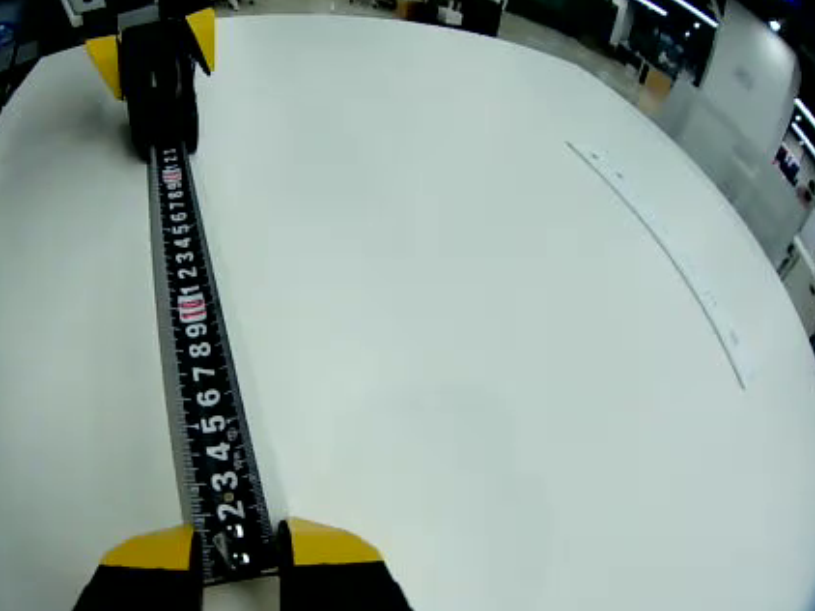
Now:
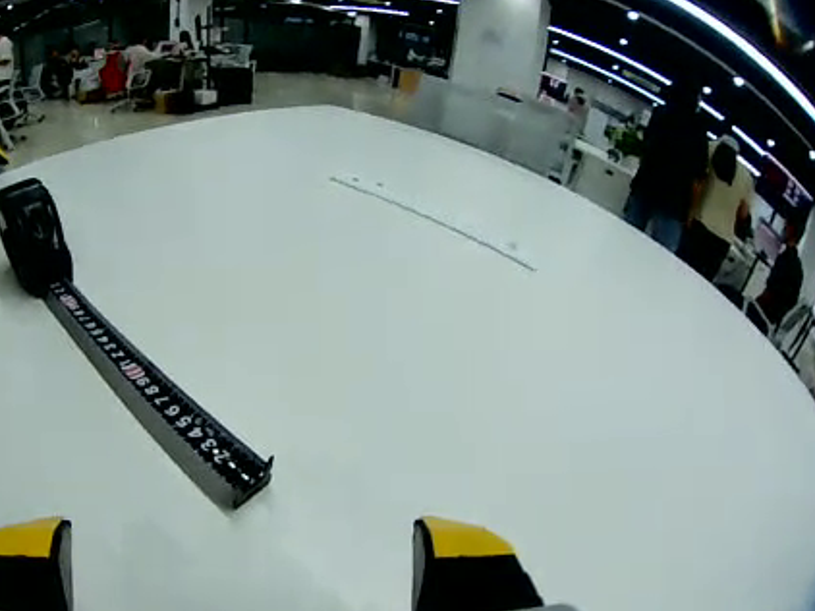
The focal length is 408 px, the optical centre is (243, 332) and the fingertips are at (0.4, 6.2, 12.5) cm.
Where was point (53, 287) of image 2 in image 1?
[164, 153]
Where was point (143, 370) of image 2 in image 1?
[203, 309]
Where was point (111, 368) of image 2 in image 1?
[164, 291]
